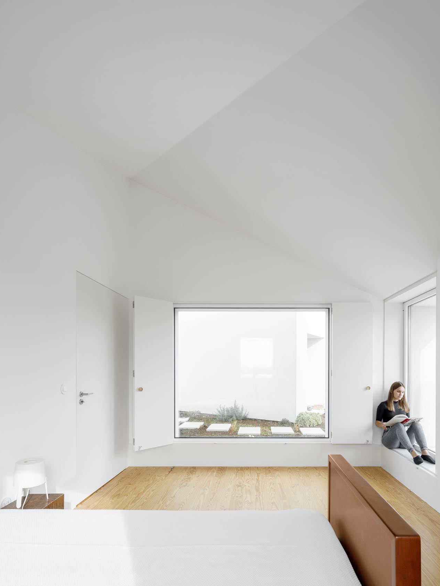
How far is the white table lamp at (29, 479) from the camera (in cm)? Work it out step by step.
Opposite edges: (23, 459), (23, 507)
True size ≈ 29.3 cm
Apparent size = 507 - 459 = 48 px
Focal length ≈ 450 px
Depth = focal length * true size / apparent size = 450 * 29.3 / 48 = 274.7 cm
